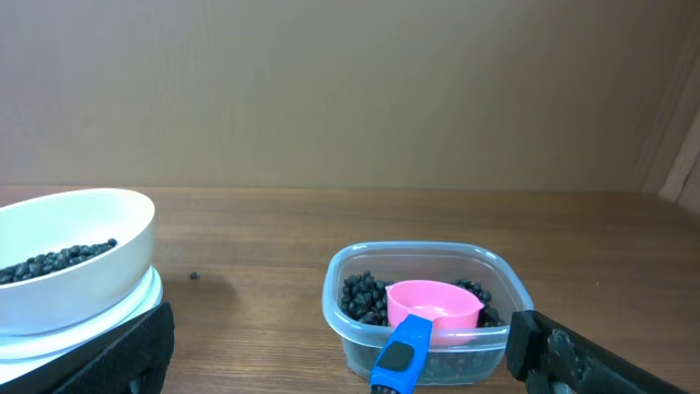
**Question:** Tell me the horizontal and vertical moves to align the end effector with the blue handle @ column 397, row 370. (in centimetres)
**Answer:** Right: 2.7 cm, then down: 9.0 cm

**Question:** To aim at the white scale @ column 27, row 350, where should the TCP go, across and up or down (centimetres)?
**Answer:** Left: 24.8 cm, then down: 15.1 cm

**Question:** left or right to line up w/ the pink scoop @ column 439, row 301?
**Answer:** Right

**Question:** how much to nudge the hand left or right for the white bowl @ column 55, row 222
(in centimetres)
**Answer:** Left: 31.0 cm

**Question:** What is the forward (approach-axis) distance from the jaw tips to the blue handle @ column 397, row 370 (centimetres)?
**Answer:** 6.0 cm

